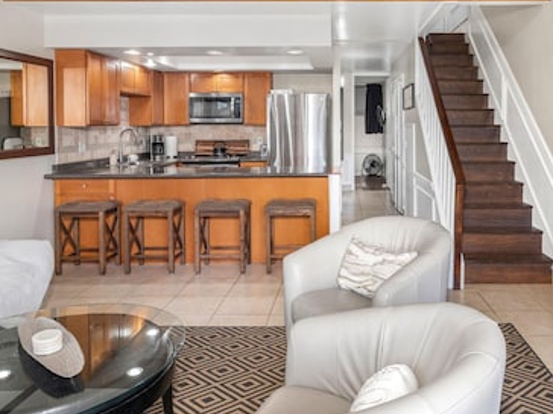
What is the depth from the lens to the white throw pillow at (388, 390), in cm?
136.5
